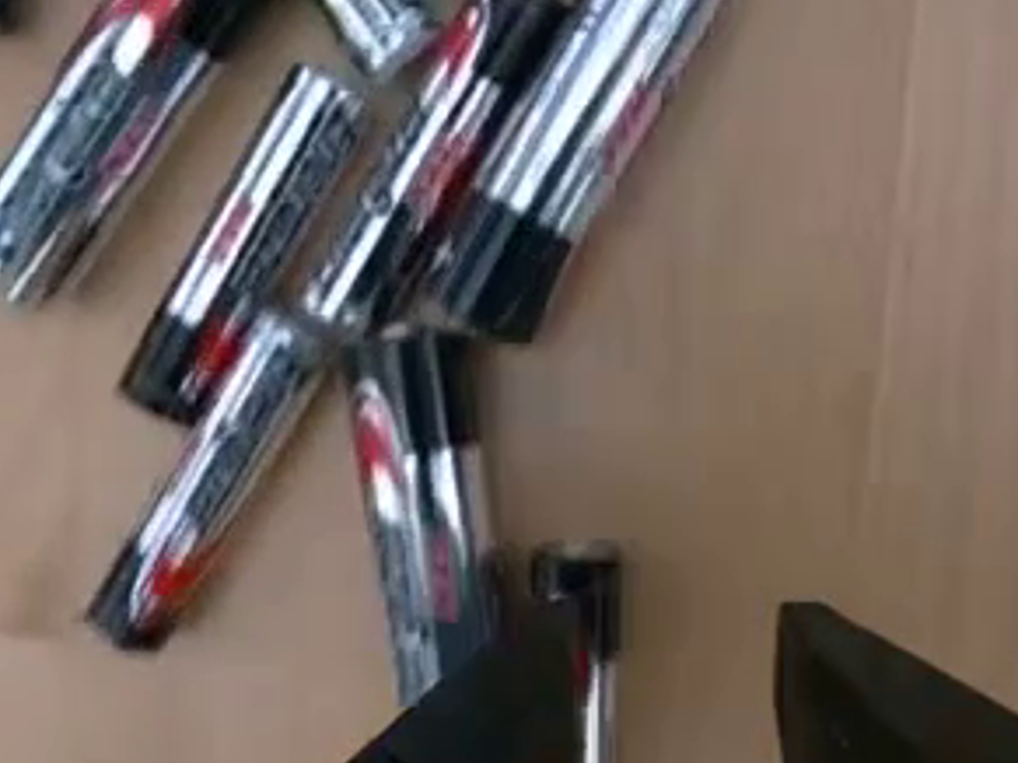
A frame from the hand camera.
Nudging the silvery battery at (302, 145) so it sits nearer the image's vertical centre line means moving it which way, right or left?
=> right
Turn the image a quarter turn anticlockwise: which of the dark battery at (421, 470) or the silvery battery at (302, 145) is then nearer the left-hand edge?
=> the silvery battery
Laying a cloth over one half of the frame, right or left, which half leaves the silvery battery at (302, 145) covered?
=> left
